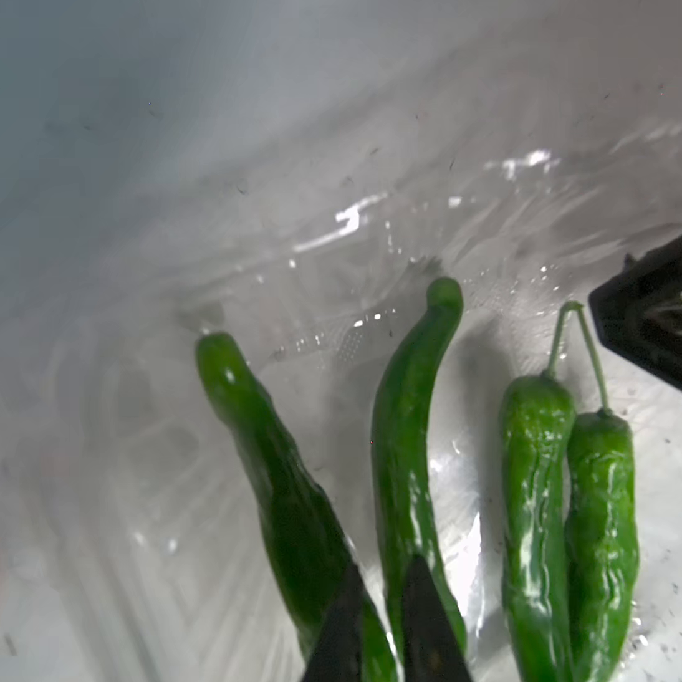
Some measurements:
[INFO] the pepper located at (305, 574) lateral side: left
